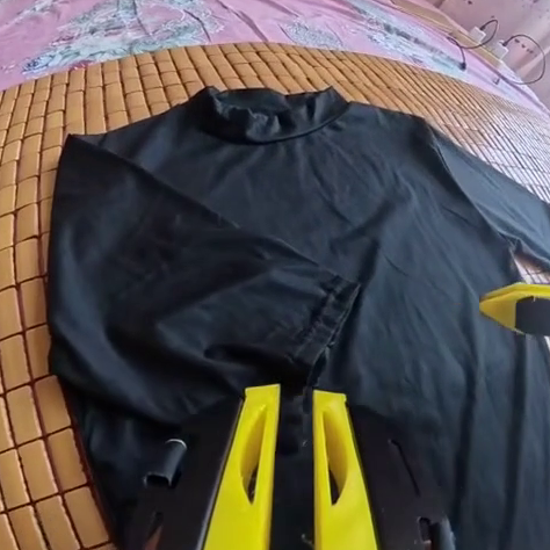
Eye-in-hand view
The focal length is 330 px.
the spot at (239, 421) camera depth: 0.095 meters
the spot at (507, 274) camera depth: 0.316 meters
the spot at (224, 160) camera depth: 0.307 meters
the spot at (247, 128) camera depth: 0.324 meters
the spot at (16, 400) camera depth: 0.173 meters
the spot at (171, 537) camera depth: 0.054 meters
